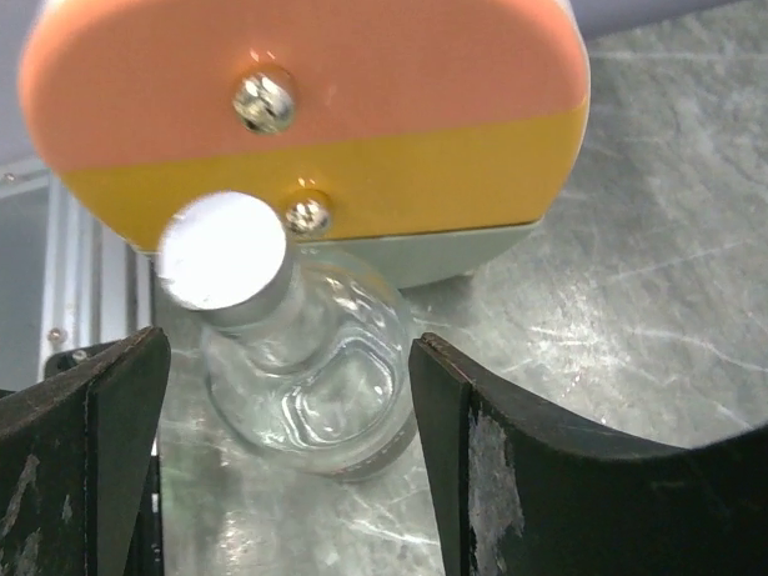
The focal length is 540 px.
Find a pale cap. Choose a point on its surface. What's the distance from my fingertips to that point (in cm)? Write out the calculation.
Where the fingertips would meet: pixel (289, 343), depth ≈ 14.9 cm
Pale cap: pixel (224, 250), depth ≈ 13.2 cm
Ahead = object depth - fingertip depth = 13.2 - 14.9 = -1.7 cm
Right of the fingertips ≈ -1.5 cm
Down from the fingertips ≈ -2.5 cm
Distance = sqrt(ahead^2 + right^2 + down^2) = sqrt((-1.7)^2 + (-1.5)^2 + (-2.5)^2) = 3.4 cm
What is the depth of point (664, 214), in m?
0.350
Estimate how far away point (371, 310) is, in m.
0.208
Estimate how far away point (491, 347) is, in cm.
33.9
